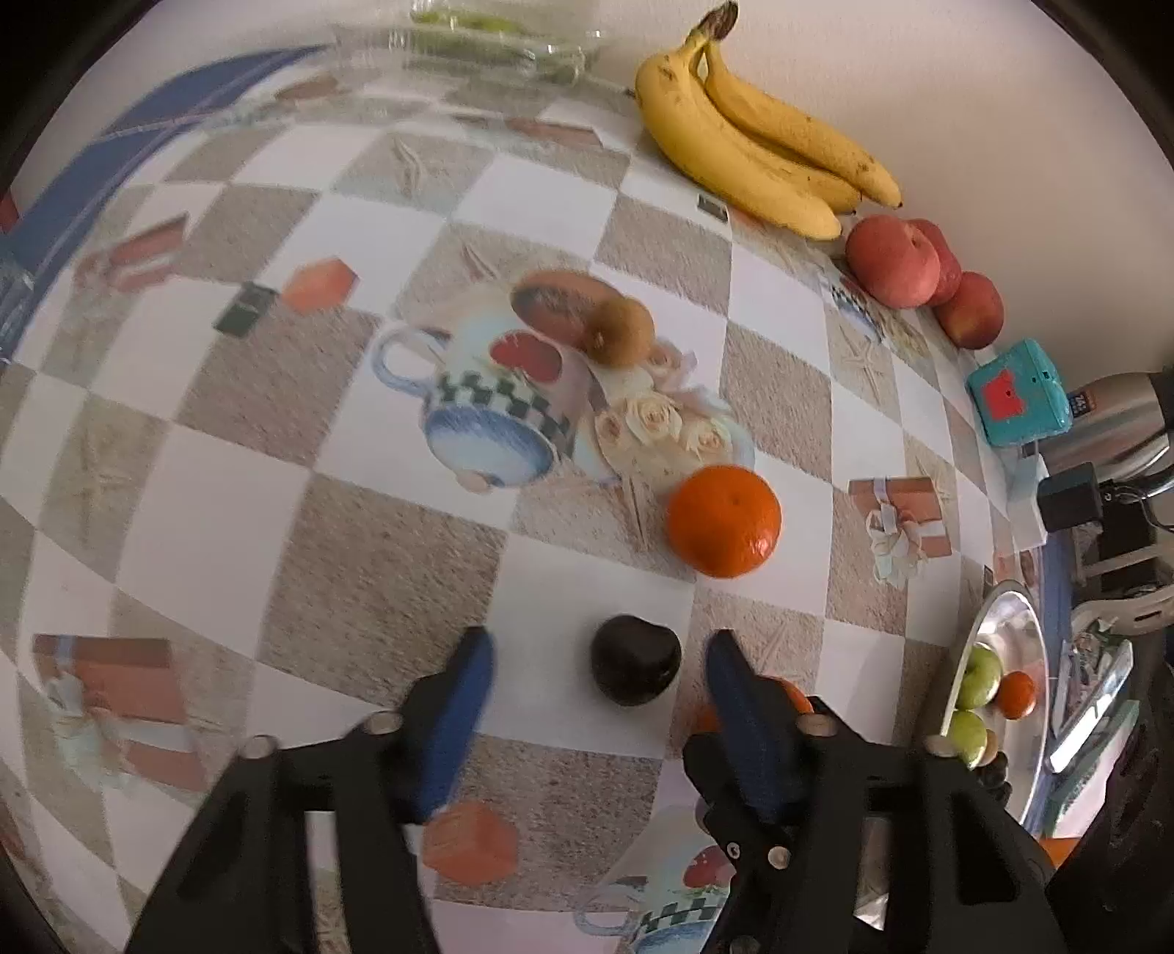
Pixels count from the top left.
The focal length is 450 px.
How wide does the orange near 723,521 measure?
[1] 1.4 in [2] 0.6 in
[1]
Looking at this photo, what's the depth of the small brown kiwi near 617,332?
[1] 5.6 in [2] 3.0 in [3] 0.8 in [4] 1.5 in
[1]
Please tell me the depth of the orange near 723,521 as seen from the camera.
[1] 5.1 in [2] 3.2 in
[1]
